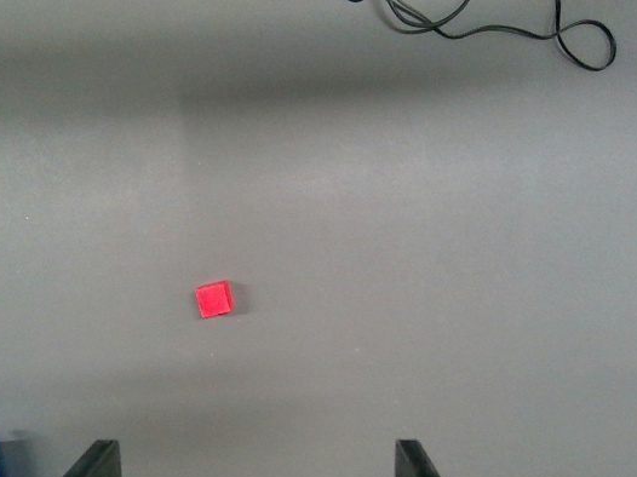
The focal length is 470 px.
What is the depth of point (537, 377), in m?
0.61
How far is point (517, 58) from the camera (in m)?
0.56
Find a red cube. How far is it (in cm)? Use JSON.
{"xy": [213, 299], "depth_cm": 59.2}
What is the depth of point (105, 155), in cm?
58.7
